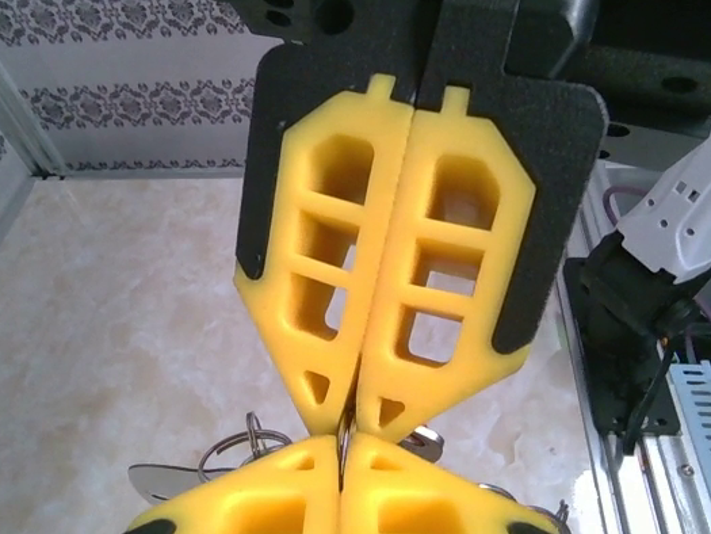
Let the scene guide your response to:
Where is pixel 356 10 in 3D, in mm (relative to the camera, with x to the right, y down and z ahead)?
(0, -39, 82)

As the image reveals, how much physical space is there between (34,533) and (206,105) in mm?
545

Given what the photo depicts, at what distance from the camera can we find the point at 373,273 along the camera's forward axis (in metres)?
0.09

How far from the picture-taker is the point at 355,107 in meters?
0.08

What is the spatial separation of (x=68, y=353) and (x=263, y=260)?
1.914 feet

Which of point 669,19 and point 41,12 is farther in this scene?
point 41,12

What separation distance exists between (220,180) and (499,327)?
700mm

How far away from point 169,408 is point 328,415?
48.8 centimetres

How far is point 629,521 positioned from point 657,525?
0.071ft

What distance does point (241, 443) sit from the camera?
19.71 inches

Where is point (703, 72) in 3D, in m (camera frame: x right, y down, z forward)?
(0.061, -0.034, 0.094)

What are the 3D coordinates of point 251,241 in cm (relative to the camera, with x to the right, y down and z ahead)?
(-1.8, -0.4, 9.1)

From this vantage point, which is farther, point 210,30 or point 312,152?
point 210,30

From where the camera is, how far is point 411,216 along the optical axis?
0.273ft

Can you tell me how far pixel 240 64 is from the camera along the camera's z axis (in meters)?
0.68

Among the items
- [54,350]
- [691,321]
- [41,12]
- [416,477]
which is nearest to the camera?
[416,477]

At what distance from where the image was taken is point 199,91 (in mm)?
718

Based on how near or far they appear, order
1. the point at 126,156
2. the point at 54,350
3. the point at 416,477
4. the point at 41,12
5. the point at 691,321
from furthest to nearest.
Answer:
1. the point at 126,156
2. the point at 41,12
3. the point at 54,350
4. the point at 691,321
5. the point at 416,477

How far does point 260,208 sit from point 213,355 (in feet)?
1.66

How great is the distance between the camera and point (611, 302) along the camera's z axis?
453 millimetres

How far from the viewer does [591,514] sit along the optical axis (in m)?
0.45

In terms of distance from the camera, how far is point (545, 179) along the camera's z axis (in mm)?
76

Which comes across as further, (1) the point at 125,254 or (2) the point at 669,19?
(1) the point at 125,254
